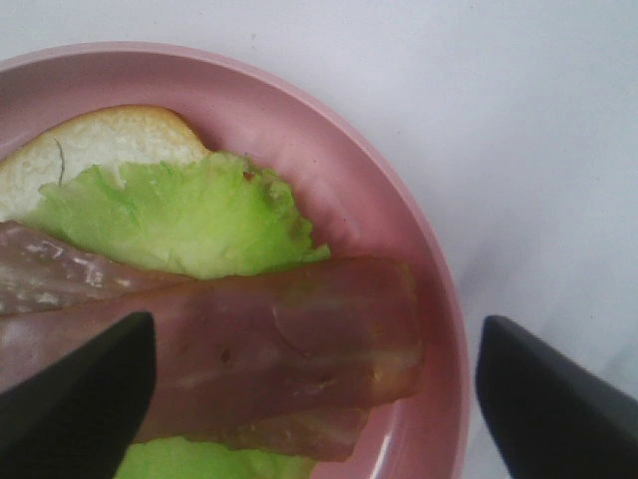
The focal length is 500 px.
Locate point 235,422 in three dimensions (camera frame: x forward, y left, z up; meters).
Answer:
(0.145, 0.024, -0.058)

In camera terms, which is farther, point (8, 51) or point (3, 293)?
point (8, 51)

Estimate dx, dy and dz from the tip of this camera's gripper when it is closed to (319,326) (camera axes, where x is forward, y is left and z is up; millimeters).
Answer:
(29, 0, 0)

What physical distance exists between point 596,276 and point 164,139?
167mm

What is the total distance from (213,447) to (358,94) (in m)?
0.131

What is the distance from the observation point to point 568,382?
8.8 cm

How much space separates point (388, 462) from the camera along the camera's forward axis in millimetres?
171

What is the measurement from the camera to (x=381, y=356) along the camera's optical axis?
0.496 feet

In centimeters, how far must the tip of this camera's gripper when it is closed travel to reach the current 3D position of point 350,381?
3.5

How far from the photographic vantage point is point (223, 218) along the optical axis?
0.155 metres

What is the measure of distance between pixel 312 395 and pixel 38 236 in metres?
0.092

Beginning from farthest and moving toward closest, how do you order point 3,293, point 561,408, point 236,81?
point 236,81 > point 3,293 > point 561,408

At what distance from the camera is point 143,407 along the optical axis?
112 millimetres

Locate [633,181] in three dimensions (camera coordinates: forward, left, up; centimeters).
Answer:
(19.8, -12.4, 1.6)

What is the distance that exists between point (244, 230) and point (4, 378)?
78 mm

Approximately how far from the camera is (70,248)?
5.74 inches

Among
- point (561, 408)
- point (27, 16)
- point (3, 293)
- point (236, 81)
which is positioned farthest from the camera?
point (27, 16)

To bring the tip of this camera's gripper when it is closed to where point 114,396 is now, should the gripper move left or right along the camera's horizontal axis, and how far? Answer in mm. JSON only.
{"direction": "left", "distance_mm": 40}

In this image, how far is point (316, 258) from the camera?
15.6cm

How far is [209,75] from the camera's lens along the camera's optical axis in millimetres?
160

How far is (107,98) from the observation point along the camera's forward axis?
0.539 feet

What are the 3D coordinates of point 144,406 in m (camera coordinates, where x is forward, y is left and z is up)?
(0.112, 0.039, -0.041)

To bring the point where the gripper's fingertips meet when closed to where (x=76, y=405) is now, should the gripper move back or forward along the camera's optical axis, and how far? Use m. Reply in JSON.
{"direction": "back", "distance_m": 0.038}

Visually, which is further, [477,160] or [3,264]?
[477,160]

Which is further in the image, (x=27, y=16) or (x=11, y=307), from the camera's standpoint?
(x=27, y=16)

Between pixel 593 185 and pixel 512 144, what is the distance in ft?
0.117

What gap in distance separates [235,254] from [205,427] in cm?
5.1
